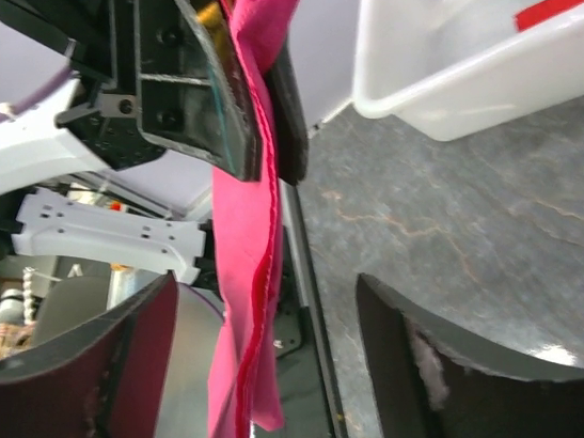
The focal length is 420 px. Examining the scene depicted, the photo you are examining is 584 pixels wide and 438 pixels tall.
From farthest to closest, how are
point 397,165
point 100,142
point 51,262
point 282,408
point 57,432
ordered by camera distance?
point 51,262 > point 397,165 > point 282,408 > point 100,142 > point 57,432

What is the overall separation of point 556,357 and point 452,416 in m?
0.33

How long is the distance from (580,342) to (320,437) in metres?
0.27

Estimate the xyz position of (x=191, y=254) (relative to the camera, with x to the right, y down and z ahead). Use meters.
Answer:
(-0.115, 0.041, 0.473)

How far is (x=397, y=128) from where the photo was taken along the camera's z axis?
1.849 feet

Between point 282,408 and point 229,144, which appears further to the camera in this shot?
point 282,408

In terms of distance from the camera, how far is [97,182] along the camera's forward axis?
0.78 metres

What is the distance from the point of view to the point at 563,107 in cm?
42.0

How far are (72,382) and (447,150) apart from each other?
19.32 inches

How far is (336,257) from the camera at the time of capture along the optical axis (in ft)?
1.80

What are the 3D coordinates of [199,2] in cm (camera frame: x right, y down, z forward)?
(-2.8, -6.5, 12.5)

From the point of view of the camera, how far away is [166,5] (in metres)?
0.15

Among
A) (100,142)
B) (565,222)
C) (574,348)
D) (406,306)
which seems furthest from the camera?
(565,222)

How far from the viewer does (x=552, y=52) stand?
0.35 metres

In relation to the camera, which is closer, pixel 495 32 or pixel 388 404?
pixel 388 404

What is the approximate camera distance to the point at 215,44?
120 millimetres

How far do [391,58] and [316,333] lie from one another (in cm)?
34.1

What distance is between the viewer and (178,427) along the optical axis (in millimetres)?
625

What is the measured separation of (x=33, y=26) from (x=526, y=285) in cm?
41.9

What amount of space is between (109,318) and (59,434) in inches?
1.50

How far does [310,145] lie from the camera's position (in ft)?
2.25

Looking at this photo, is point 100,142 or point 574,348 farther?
point 574,348

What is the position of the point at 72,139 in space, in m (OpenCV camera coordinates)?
(-0.156, -0.057, 0.289)
